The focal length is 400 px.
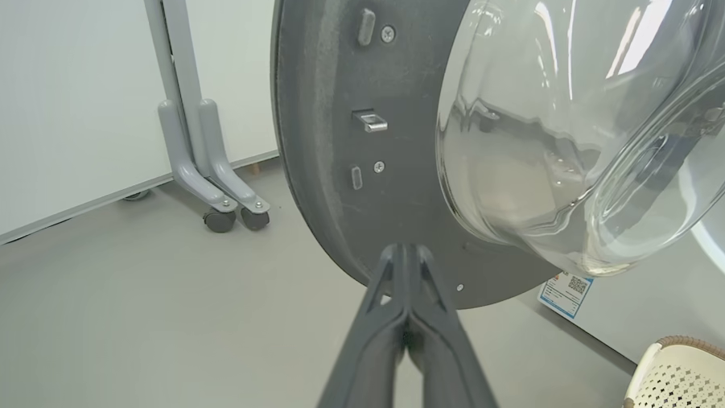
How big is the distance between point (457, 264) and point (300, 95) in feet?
0.64

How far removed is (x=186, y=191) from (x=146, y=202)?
0.09 metres

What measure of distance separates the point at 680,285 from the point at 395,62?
0.54 metres

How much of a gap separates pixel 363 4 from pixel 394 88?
45mm

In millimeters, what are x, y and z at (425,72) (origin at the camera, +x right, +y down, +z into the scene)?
(35, -72, 213)

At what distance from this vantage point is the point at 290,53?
0.20m

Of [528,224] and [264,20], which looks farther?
[264,20]

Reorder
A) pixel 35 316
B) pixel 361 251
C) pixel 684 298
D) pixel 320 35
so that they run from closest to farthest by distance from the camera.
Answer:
pixel 320 35 → pixel 361 251 → pixel 684 298 → pixel 35 316

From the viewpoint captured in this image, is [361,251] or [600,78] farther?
[361,251]

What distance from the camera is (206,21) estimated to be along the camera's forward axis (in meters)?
0.84

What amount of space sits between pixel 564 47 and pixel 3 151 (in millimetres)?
975

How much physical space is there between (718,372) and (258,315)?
2.301 feet

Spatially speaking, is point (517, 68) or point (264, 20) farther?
point (264, 20)

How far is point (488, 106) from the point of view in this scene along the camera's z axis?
21.6 cm

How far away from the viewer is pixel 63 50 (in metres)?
0.74

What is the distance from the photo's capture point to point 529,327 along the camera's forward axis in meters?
0.68

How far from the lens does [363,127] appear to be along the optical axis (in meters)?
0.22

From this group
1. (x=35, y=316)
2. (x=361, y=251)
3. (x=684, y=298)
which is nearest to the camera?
(x=361, y=251)

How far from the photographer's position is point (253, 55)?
0.94 m

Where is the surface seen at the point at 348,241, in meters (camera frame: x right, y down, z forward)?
(-0.009, 0.024, 0.261)

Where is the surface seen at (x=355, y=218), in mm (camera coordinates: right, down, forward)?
(-4, 9, 252)

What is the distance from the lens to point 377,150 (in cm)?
22.9

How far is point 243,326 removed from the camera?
27.59 inches
